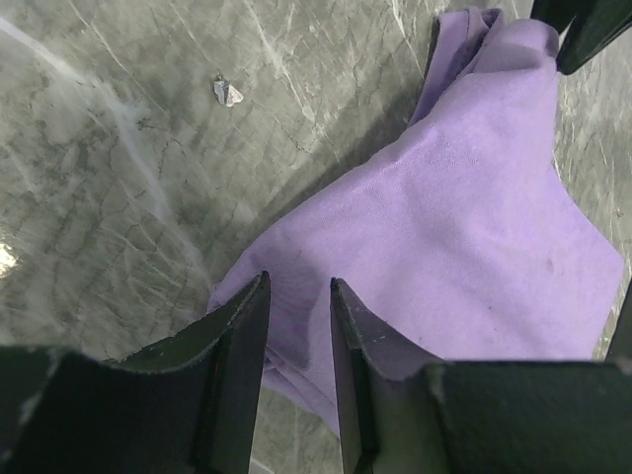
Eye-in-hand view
[request] Camera-wise, point (530,201) or point (101,279), which is closer?
[reply] Point (101,279)
[request] Of the two, point (477,213) and point (241,330), which one is farther back?
[reply] Point (477,213)
[request] Given point (42,260) and point (476,144), return the one closer to the camera.
[reply] Point (42,260)
[request] At what distance from the camera does point (478,445) appear?
[reply] About 2.9 centimetres
[request] How far is point (476,144) from point (42,260)?
[reply] About 17.7 centimetres
[request] How far apart are point (477,213) and point (241,330) in real space, point to point?
[reply] About 13.8 centimetres
